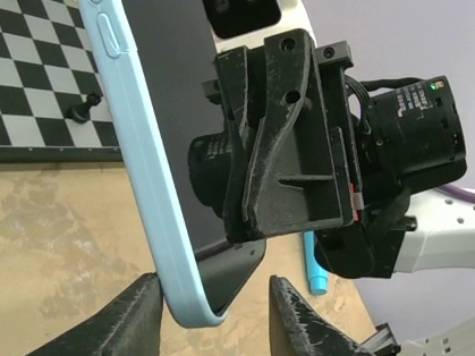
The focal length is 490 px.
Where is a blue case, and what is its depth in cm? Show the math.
Pixel: (195, 310)
Edges: (117, 133), (155, 120)
Size in pixels = sqrt((155 - 117)^2 + (133 - 120)^2) = 40 px
Actual size ≈ 1.1 cm
Depth = focal length * actual size / size in pixels = 490 * 1.1 / 40 = 13.5 cm
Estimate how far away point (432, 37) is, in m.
0.82
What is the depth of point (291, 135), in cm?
23.9
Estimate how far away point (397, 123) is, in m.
0.30
